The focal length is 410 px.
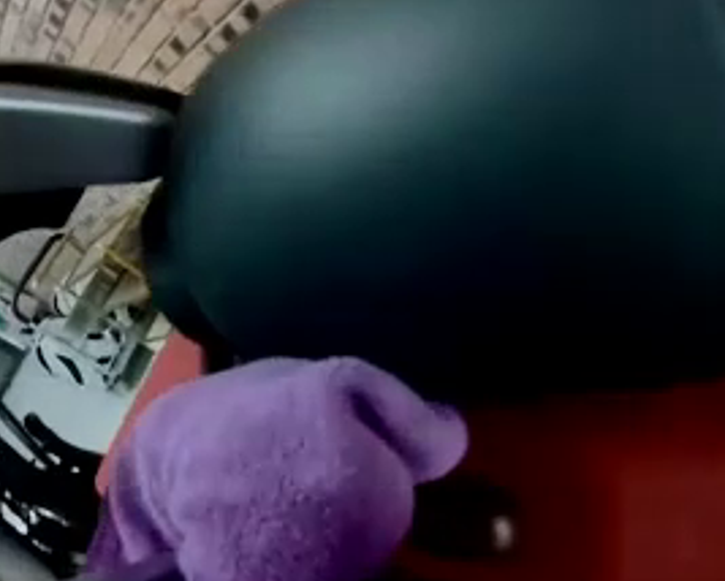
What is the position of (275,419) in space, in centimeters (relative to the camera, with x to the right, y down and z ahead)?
(-1.9, 2.8, 8.4)

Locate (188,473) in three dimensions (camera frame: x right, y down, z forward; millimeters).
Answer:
(-38, 41, 79)

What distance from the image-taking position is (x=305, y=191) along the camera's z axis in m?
0.088

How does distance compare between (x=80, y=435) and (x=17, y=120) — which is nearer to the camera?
(x=17, y=120)

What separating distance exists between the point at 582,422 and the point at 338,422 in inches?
3.83

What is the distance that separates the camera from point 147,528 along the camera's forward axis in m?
0.081

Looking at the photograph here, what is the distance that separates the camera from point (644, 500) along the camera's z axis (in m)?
0.106

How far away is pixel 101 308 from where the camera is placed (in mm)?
1757

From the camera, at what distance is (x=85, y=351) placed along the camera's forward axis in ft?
6.117

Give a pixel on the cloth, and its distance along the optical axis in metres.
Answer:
(270, 490), 0.074 metres

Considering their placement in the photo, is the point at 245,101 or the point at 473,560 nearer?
the point at 245,101

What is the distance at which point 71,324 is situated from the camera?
1.855m

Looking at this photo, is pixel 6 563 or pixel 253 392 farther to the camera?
pixel 6 563

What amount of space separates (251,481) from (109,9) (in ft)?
3.819

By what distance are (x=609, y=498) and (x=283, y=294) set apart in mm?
117

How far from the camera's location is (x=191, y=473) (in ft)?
0.259

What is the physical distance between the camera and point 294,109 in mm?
85

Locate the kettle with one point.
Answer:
(555, 126)

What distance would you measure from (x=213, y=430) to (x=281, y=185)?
0.058 metres
